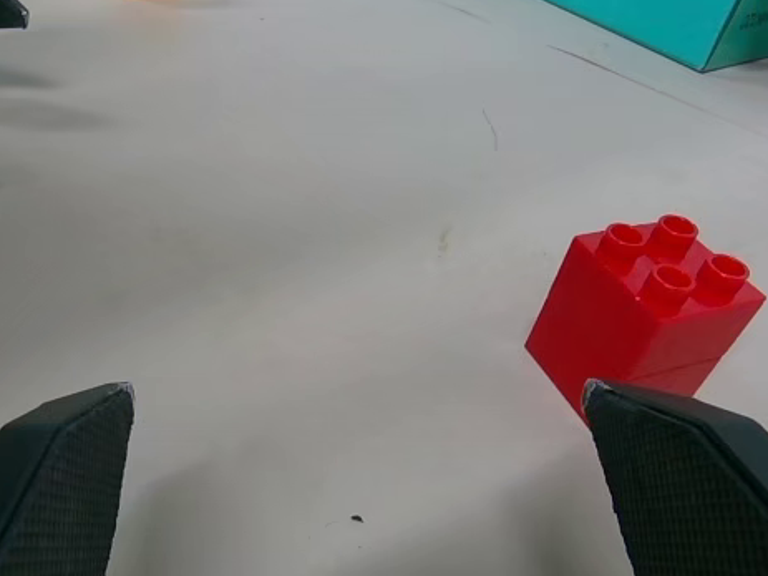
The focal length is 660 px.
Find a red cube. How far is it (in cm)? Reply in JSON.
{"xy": [646, 307], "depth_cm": 12.7}
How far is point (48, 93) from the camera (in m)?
0.25
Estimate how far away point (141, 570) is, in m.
0.12
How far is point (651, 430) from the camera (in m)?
0.08
